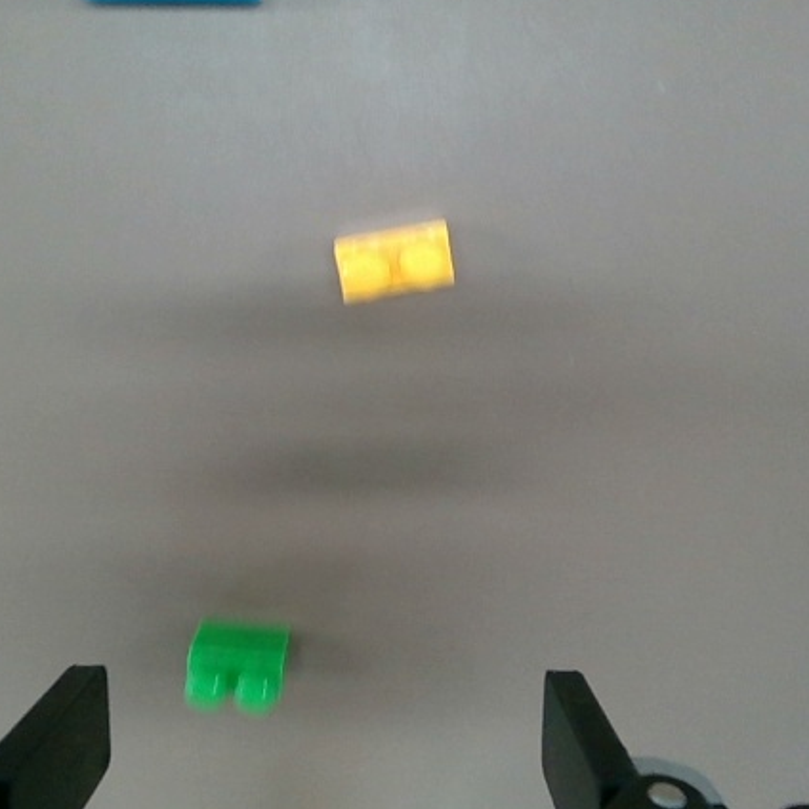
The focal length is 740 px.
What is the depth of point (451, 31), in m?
0.398
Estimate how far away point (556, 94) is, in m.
0.409
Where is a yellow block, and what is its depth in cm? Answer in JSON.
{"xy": [401, 260], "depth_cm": 42.2}
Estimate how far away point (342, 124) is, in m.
0.414
